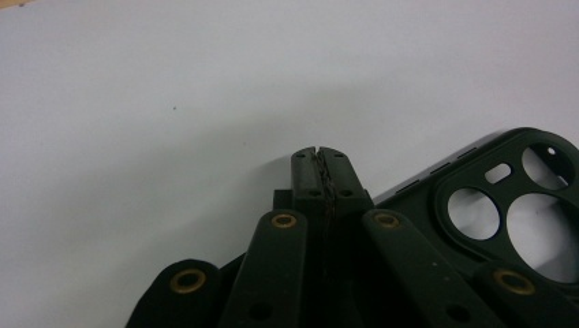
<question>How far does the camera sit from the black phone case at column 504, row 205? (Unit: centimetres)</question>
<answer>9.6</answer>
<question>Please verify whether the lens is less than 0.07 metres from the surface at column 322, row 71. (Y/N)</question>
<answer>N.</answer>
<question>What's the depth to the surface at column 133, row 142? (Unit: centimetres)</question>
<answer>11.2</answer>
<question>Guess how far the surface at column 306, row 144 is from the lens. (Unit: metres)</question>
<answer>0.115</answer>
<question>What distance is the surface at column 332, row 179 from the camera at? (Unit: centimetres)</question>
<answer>8.1</answer>
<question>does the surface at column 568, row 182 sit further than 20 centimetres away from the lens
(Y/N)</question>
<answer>N.</answer>
